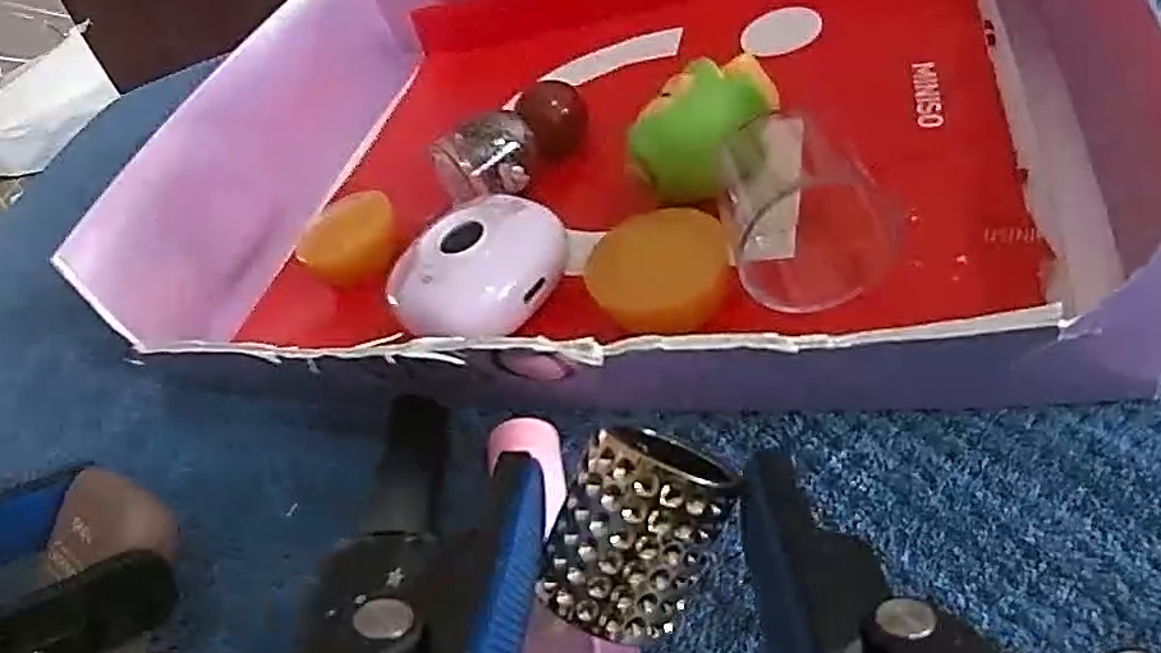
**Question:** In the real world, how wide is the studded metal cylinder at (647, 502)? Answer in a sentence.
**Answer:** Edge to edge, the studded metal cylinder at (647, 502) spans 2.3 cm.

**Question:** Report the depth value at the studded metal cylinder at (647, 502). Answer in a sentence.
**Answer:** The camera is separated from the studded metal cylinder at (647, 502) by 11.2 cm.

